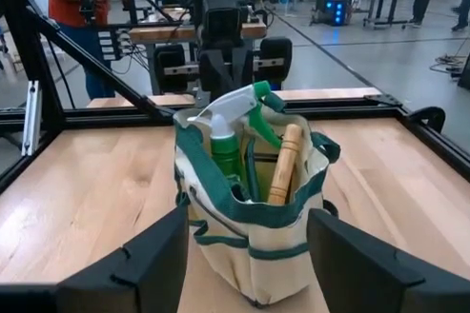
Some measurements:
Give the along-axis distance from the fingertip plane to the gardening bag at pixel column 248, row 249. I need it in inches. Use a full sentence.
Projected onto the approach axis, the distance from the fingertips to the gardening bag at pixel column 248, row 249 comes to 4.0 in.
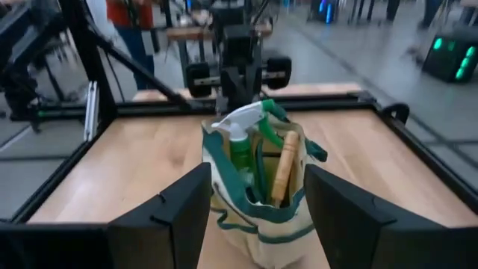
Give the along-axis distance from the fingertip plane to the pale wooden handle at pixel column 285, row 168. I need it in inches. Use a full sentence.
Projected onto the approach axis, the distance from the fingertips to the pale wooden handle at pixel column 285, row 168 comes to 7.3 in.
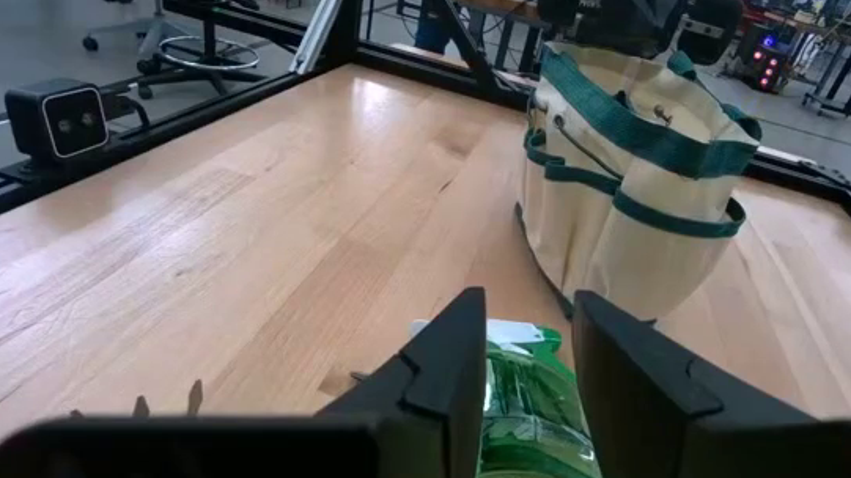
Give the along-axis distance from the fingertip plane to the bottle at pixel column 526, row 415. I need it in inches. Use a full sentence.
Projected onto the approach axis, the distance from the fingertips to the bottle at pixel column 526, row 415 comes to 2.7 in.
